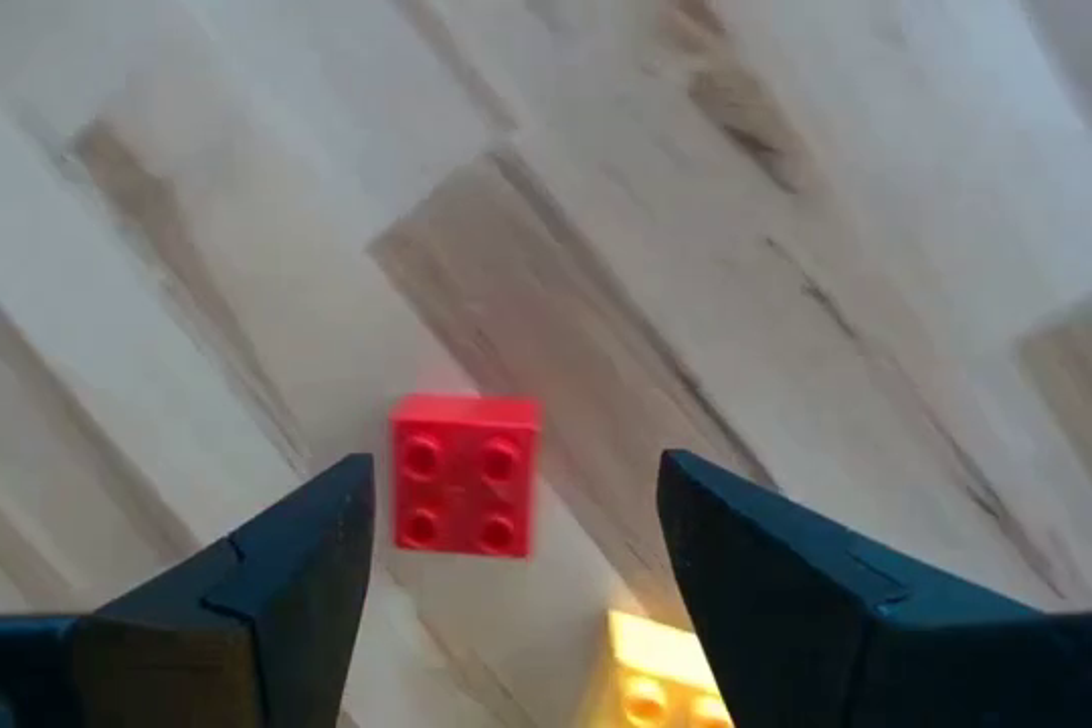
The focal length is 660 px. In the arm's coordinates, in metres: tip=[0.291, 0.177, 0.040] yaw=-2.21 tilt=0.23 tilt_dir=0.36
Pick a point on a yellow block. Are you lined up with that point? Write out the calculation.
Yellow block: at (666, 670)
Going straight down, the gripper lands at: (545, 395)
Gap right in the image ≈ 0.030 m
Gap up in the image ≈ -0.061 m
Image right, in the arm's axes = (cos(yaw), sin(yaw)) = (cos(-2.21), sin(-2.21)) = (-0.597, -0.803)
Image up, in the arm's axes = (-sin(yaw), cos(yaw)) = (0.803, -0.597)
Move = gap right · image right + gap up · image up = 0.030 · (-0.597, -0.803) + (-0.061) · (0.803, -0.597) = (-0.067, 0.012) m
New position = tip + move = (0.291, 0.177) + (-0.067, 0.012) = (0.224, 0.189) m
Length of the move = √((-0.067)² + 0.012²) = 0.068 m
Lined up (within 0.02 m)? 0.068 ≥ 0.02, so no
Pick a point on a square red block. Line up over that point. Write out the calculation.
Square red block: at (466, 474)
Going straight down, the gripper lands at: (545, 395)
Gap right in the image ≈ -0.016 m
Gap up in the image ≈ -0.014 m
Image right, in the arm's axes = (cos(yaw), sin(yaw)) = (cos(-2.21), sin(-2.21)) = (-0.597, -0.803)
Image up, in the arm's axes = (-sin(yaw), cos(yaw)) = (0.803, -0.597)
Move = gap right · image right + gap up · image up = -0.016 · (-0.597, -0.803) + (-0.014) · (0.803, -0.597) = (-0.002, 0.021) m
New position = tip + move = (0.291, 0.177) + (-0.002, 0.021) = (0.289, 0.198) m
Length of the move = √((-0.002)² + 0.021²) = 0.021 m
Lined up already (within 0.02 m)? 0.021 ≥ 0.02, so no
